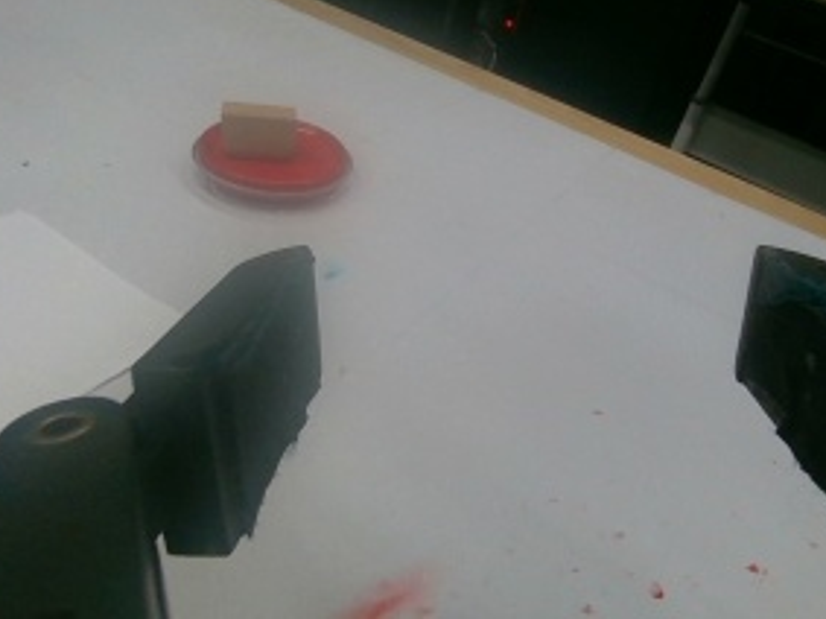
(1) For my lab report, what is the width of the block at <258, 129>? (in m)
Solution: Just about 0.026 metres.
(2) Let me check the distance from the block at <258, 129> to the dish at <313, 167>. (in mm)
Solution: Approximately 32 millimetres.
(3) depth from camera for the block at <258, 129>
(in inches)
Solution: Roughly 12.3 inches.
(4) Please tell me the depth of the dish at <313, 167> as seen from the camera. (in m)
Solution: Approximately 0.328 metres.
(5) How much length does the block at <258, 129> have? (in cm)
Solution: Approximately 3.8 centimetres.
